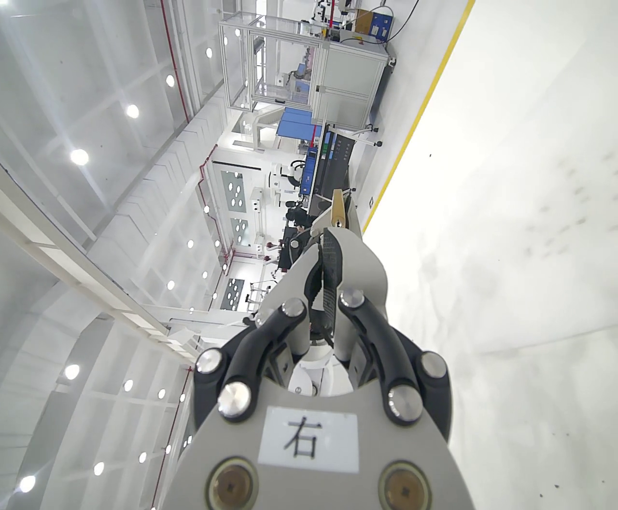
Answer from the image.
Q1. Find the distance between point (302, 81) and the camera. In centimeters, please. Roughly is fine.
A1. 294

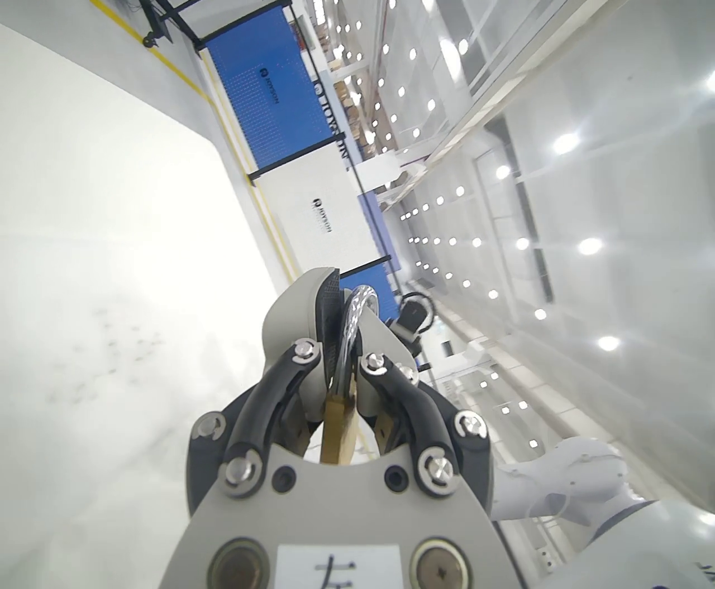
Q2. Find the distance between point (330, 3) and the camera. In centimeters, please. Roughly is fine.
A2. 588

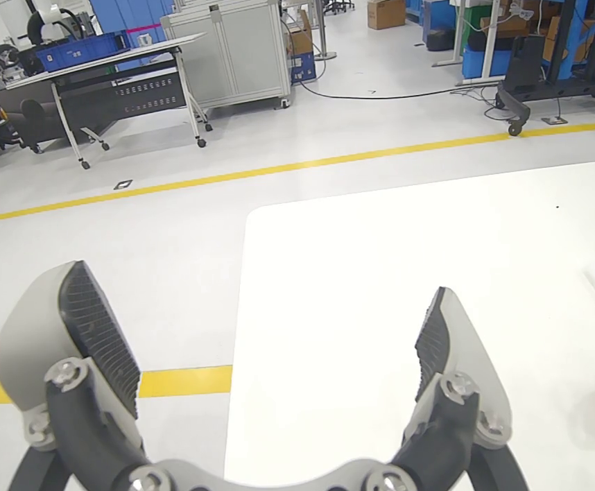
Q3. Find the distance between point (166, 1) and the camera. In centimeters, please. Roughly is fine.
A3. 342

